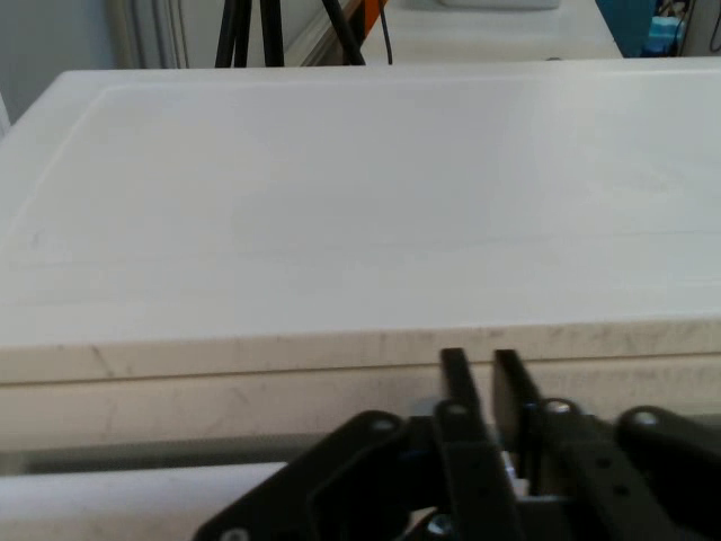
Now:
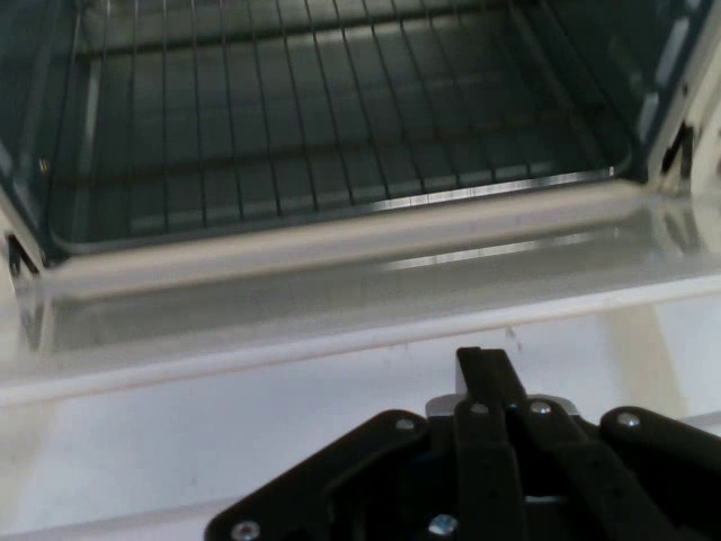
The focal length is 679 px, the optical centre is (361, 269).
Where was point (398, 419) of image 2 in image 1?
on the gripper
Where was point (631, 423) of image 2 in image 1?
on the gripper
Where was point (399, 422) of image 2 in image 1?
on the gripper
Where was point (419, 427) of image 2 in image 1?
on the gripper
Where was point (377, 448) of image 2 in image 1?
on the gripper
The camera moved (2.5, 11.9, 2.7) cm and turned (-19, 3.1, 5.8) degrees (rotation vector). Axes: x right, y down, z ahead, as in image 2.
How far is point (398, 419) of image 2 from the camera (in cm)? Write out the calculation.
Match in image 1: it moves with the camera, so can't triangulate
Depth by eye ≈ 13.5 cm
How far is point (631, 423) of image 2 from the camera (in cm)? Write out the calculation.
Match in image 1: it moves with the camera, so can't triangulate
Depth by eye ≈ 13.3 cm
